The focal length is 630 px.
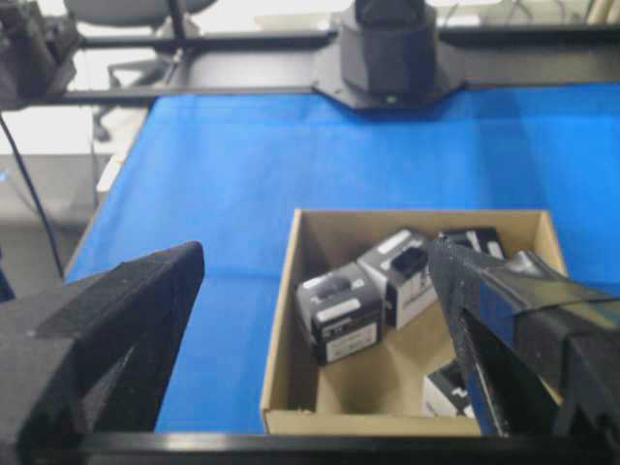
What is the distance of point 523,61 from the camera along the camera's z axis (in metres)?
0.848

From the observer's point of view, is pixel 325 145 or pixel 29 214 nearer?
pixel 325 145

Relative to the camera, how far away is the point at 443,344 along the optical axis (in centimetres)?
51.6

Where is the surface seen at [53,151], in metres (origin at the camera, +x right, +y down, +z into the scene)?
(-0.472, -0.168, 1.176)

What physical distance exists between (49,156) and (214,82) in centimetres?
44.4

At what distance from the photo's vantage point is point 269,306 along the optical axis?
55.9 centimetres

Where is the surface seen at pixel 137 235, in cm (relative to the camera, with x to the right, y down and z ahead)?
(-17.2, -0.5, 63.9)

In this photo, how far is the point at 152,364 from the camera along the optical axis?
0.422 ft

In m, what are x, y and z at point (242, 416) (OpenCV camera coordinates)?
(-0.048, 0.133, 0.479)

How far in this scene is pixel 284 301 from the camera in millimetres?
470

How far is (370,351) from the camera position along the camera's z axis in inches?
20.28

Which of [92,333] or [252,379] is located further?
[252,379]

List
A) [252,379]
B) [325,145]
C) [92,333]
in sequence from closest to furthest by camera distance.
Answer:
[92,333], [252,379], [325,145]

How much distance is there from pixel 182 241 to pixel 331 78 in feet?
1.056

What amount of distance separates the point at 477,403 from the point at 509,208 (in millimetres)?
532

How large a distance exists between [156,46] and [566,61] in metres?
0.587

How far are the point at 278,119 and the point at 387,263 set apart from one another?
33.1 centimetres

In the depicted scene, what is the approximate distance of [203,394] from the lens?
1.627 ft

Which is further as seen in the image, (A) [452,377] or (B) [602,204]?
(B) [602,204]

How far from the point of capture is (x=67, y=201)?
1.040m

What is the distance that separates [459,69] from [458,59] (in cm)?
2.6

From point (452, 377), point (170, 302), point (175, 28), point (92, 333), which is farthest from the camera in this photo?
point (175, 28)

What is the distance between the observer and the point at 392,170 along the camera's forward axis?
69.2cm
